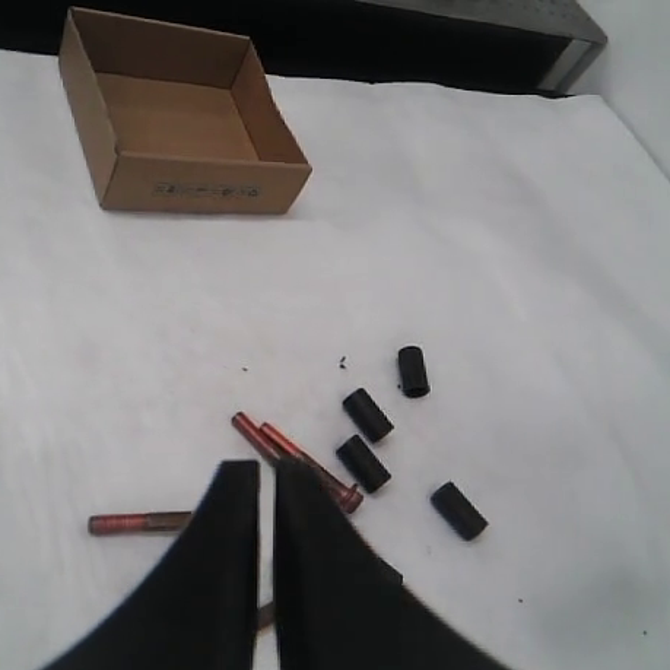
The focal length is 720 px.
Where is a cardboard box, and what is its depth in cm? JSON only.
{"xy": [181, 123], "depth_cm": 56.1}
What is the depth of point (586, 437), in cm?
54.0
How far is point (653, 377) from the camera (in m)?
0.615
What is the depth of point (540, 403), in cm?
54.2
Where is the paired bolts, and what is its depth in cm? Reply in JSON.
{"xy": [276, 435], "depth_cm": 42.4}
